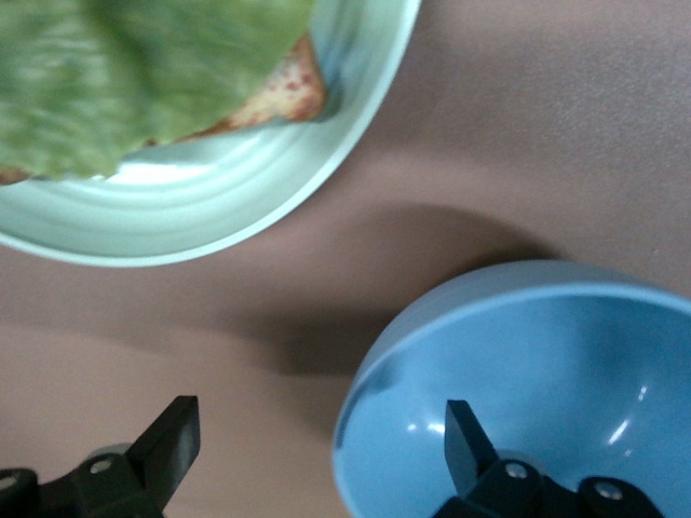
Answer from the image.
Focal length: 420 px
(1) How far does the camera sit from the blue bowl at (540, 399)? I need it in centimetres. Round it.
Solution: 18 centimetres
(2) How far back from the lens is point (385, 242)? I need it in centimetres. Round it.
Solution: 16 centimetres
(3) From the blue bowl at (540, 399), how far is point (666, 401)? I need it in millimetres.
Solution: 45 millimetres
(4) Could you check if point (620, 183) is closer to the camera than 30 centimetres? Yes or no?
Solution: yes
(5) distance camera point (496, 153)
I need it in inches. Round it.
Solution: 6 inches
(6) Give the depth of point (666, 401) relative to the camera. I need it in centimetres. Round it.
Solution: 15 centimetres
